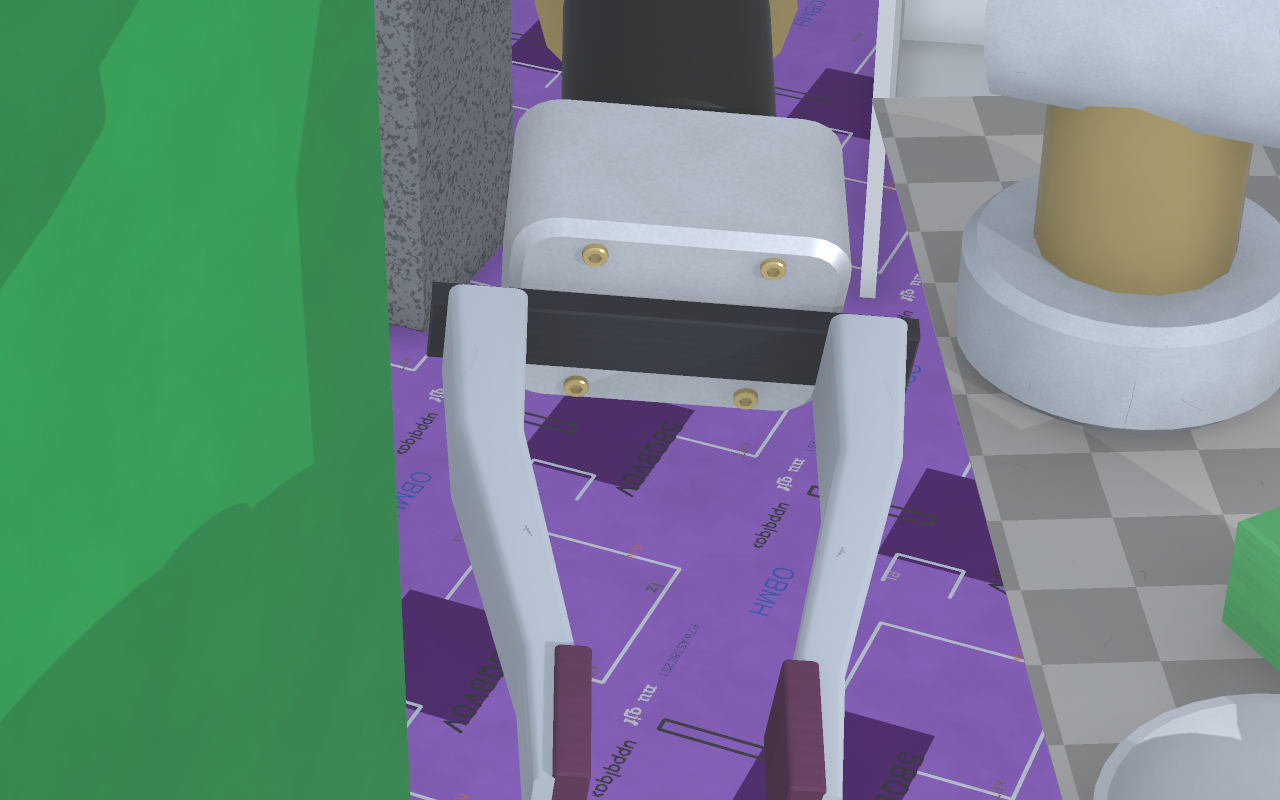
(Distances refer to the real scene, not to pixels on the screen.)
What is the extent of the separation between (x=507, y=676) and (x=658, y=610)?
1.672 m

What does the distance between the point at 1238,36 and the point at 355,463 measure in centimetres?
38.1

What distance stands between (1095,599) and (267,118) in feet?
0.986

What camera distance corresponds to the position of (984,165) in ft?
2.971

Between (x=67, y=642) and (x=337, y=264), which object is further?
(x=337, y=264)

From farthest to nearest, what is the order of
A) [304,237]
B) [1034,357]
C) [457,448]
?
[304,237], [1034,357], [457,448]

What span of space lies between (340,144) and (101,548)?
0.538 ft

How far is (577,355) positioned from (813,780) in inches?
4.52

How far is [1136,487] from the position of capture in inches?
29.97

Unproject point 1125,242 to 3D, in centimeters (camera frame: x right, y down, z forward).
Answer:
(13.2, -4.3, 76.8)

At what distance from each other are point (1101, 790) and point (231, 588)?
0.372 metres

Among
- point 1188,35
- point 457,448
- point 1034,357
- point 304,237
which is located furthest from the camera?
point 304,237

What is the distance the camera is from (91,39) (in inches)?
29.65

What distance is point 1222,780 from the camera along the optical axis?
25.53 inches

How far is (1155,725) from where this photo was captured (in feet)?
2.099

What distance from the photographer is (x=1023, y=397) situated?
78.6 centimetres

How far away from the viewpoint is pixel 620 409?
2.386 metres

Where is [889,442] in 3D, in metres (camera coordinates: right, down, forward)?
(0.046, 0.008, 0.517)

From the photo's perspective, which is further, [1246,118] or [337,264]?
[337,264]

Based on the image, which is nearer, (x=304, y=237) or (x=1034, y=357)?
(x=1034, y=357)

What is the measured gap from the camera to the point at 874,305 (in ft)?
8.291

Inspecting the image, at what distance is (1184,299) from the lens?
77.4cm

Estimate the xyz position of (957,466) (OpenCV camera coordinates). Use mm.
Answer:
(262, 55, 2324)
